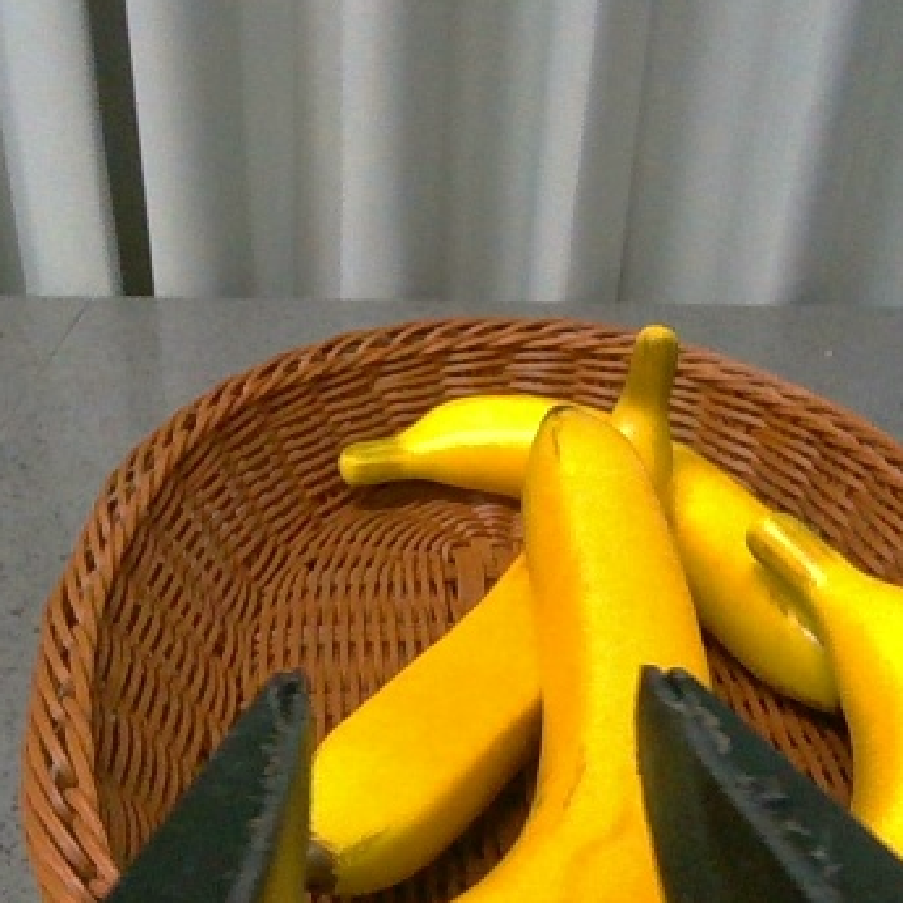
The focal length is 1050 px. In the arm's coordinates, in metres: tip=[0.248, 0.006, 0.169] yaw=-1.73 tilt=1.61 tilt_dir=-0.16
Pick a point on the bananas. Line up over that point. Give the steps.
Bananas: pixel (600, 710)
Going straight down, the gripper lands: below the picture
Offset right in the picture ≈ 0.045 m
Offset up in the picture ≈ 0.100 m
Picture right, in the arm's axes = (cos(yaw), sin(yaw)) = (cos(-1.73), sin(-1.73)) = (-0.159, -0.987)
Picture up, in the arm's axes = (-sin(yaw), cos(yaw)) = (0.987, -0.159)
Move = offset right * picture right + offset up * picture up = 0.045 * (-0.159, -0.987) + 0.100 * (0.987, -0.159) = (0.092, -0.060) m
New position = tip + move = (0.248, 0.006) + (0.092, -0.060) = (0.340, -0.054) m
Distance to move = sqrt(0.092^2 + (-0.060)^2) = 0.110 m
Lined up before moving (within 0.02 m)? 0.110 >= 0.02, so no
